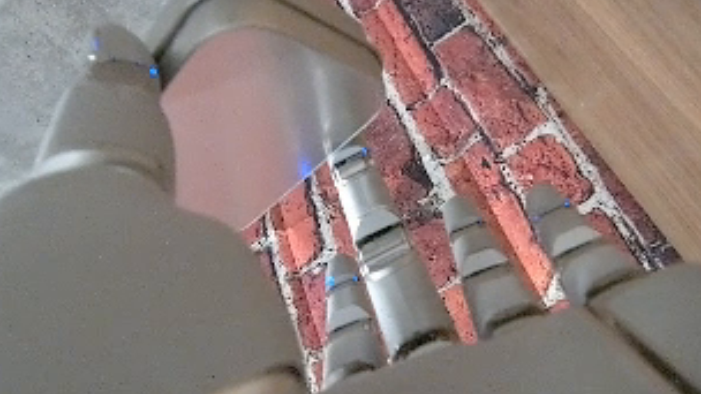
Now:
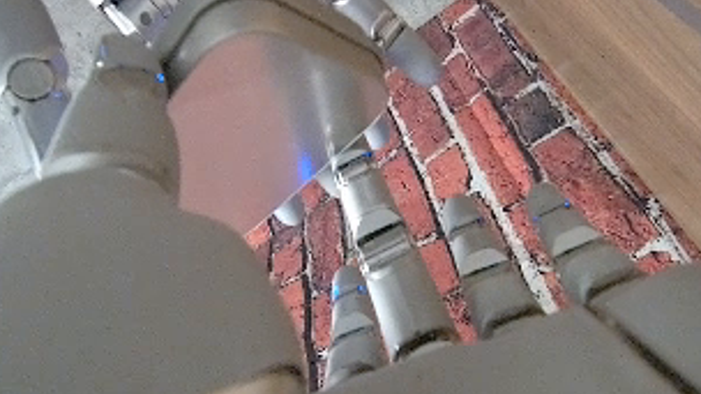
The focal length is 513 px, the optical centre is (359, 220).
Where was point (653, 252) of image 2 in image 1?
[540, 136]
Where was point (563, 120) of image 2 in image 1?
[463, 18]
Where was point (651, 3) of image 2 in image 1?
out of view
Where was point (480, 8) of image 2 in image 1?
out of view
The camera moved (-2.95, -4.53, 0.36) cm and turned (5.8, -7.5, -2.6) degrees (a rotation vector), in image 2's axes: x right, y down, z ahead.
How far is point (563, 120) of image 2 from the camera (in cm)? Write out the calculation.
In image 1: (463, 18)
Lens distortion: small, but non-square pixels can throw off triangulation
Estimated depth ≈ 63.9 cm
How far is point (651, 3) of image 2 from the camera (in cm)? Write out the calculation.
In image 1: out of view, so can't triangulate
Estimated depth ≈ 34.6 cm
